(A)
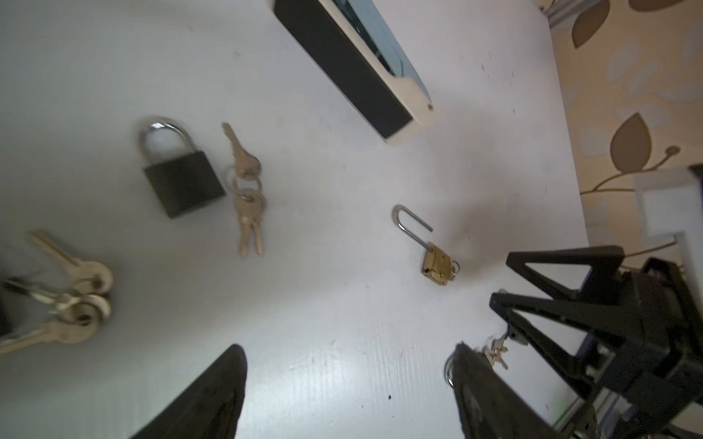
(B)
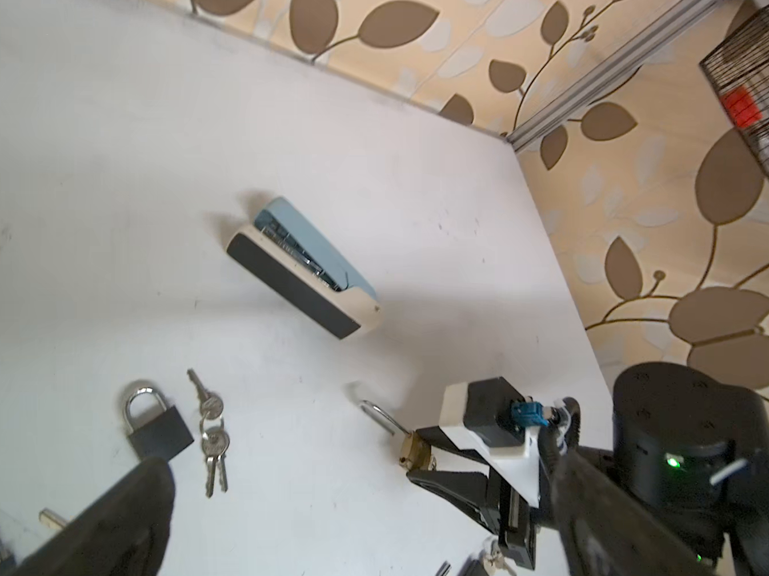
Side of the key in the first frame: left.
